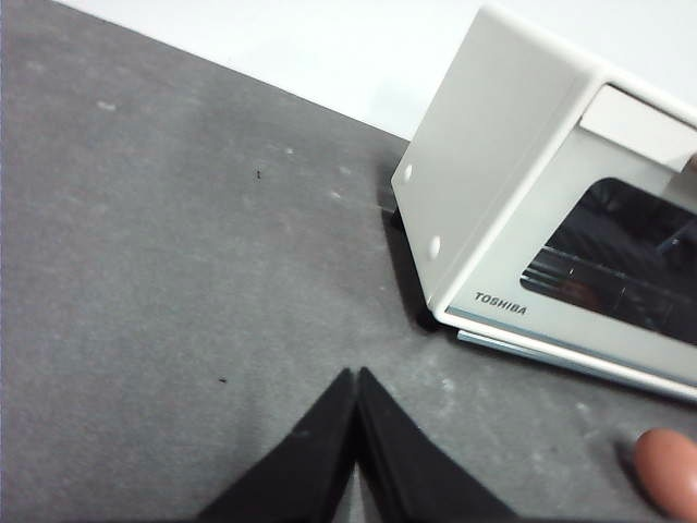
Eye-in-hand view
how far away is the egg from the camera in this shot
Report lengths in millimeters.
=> ~325 millimeters
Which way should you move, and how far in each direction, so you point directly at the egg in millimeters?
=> 201 millimeters right, then 160 millimeters down
